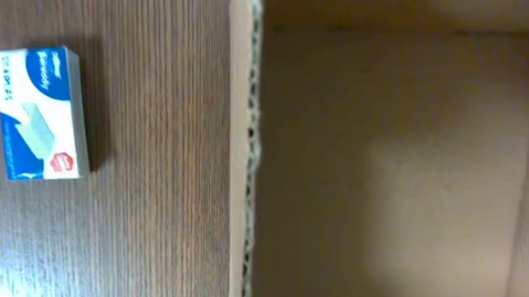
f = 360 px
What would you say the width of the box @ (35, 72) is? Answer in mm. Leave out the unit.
31
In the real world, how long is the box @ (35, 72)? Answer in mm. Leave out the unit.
51
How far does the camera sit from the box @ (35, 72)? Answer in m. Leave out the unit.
0.139
